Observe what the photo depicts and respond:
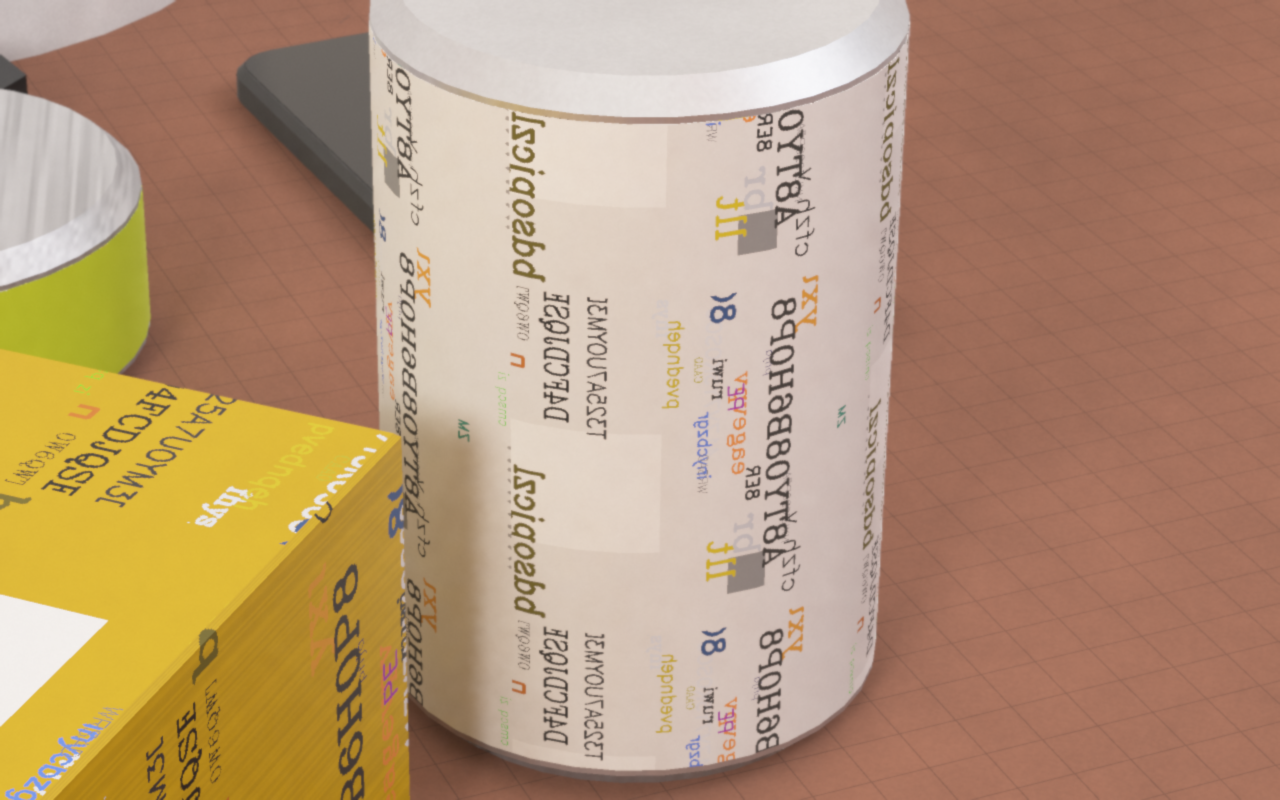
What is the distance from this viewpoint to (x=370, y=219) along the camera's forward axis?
2.104ft

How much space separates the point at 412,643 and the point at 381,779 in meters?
0.046

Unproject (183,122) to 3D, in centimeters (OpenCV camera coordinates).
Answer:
(-9.3, -5.6, 68.9)

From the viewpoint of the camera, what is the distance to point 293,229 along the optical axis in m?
0.646

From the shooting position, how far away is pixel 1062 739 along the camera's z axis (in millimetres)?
499

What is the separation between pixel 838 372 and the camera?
18.32 inches

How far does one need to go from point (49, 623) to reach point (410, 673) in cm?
11.0

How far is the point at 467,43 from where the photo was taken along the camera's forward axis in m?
0.444

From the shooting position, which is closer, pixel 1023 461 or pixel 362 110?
pixel 1023 461

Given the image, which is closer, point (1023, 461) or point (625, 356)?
point (625, 356)

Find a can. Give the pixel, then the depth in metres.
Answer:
(638,366), 0.451 metres

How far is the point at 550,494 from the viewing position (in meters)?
0.462

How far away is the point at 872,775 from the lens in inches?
19.30

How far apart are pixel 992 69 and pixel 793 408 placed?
0.892 ft

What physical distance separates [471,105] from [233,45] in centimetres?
29.4

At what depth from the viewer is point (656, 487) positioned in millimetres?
460

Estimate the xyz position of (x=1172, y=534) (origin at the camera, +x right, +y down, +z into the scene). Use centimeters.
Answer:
(8.6, 2.2, 55.1)
